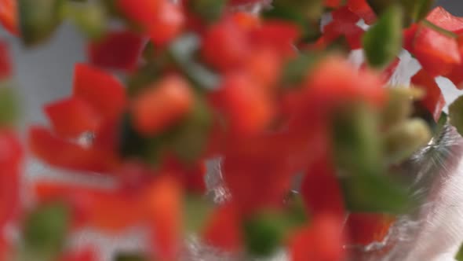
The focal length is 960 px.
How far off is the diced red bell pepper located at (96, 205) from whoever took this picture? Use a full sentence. The diced red bell pepper located at (96, 205) is at a depth of 13.4 centimetres.
